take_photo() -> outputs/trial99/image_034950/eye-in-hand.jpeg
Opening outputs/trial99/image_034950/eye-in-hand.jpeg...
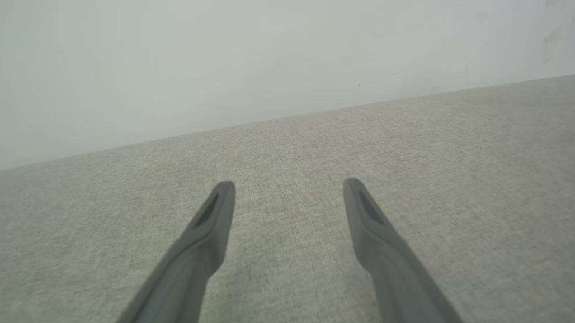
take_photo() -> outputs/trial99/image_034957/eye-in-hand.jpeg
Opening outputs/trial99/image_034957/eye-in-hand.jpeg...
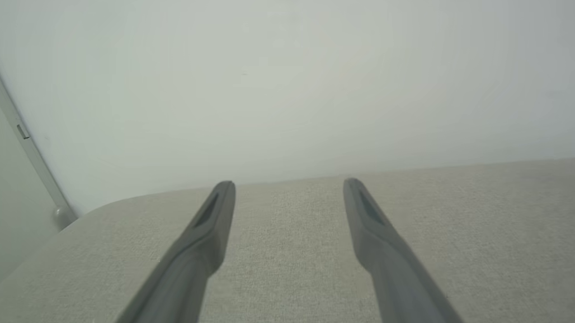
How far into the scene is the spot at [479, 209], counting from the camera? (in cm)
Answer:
31.3 cm.
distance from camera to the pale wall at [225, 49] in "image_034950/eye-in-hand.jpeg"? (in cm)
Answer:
41.5 cm from the camera.
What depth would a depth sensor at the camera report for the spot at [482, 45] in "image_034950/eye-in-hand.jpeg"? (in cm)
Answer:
Approximately 50.2 cm.
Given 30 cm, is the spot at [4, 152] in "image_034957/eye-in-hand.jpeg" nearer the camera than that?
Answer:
No
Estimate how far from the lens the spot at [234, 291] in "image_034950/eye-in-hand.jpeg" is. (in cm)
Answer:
The depth is 11.2 cm.
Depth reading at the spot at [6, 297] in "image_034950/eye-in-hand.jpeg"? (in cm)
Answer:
Looks like 12.1 cm.
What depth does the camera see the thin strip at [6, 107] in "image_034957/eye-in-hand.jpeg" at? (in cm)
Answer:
Around 62.8 cm.
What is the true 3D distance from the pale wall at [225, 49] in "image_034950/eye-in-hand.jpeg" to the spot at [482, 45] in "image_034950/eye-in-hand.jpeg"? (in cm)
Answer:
It comes to 48.1 cm.
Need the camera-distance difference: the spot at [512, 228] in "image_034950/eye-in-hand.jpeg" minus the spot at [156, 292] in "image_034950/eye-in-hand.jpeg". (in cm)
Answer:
Approximately 5.9 cm.
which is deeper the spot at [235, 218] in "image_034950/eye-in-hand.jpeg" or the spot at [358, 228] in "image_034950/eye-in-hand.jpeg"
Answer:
The spot at [235, 218] in "image_034950/eye-in-hand.jpeg" is further.
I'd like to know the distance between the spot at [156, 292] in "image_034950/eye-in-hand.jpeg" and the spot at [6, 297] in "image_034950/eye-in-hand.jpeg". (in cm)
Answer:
About 11.6 cm apart.
